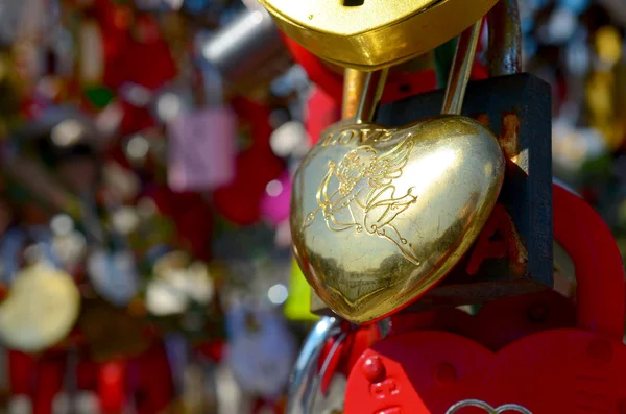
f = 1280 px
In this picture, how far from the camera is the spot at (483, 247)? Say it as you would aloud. Twenty-five centimetres
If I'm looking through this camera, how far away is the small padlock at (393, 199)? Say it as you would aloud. Twenty-four centimetres
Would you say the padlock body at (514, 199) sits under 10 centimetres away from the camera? Nope
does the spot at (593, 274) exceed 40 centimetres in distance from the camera Nope
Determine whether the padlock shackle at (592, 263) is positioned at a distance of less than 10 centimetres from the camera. Nope
